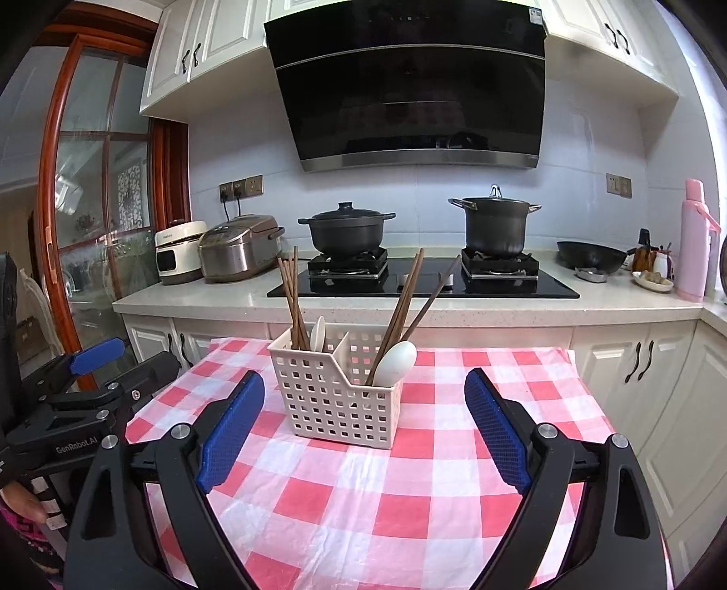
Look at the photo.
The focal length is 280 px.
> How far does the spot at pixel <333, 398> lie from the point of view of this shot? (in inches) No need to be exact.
12in
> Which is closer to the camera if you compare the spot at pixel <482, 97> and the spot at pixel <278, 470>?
the spot at pixel <278, 470>
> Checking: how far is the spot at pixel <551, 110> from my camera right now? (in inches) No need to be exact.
30in
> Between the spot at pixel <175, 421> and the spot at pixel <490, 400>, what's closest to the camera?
the spot at pixel <490, 400>
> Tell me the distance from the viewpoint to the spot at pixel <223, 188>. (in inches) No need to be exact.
46in
